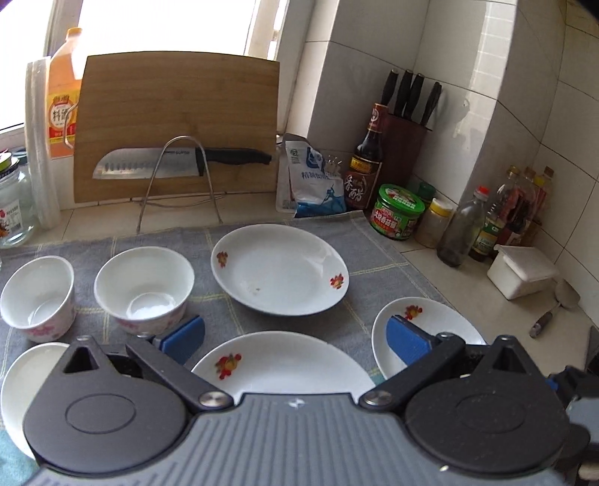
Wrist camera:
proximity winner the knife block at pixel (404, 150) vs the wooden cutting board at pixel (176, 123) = the wooden cutting board
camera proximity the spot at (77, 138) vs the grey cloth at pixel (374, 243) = the spot at (77, 138)
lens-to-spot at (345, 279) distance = 369 millimeters
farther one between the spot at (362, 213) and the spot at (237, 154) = the spot at (362, 213)
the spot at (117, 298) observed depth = 269 millimeters
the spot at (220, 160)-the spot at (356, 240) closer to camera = the spot at (220, 160)
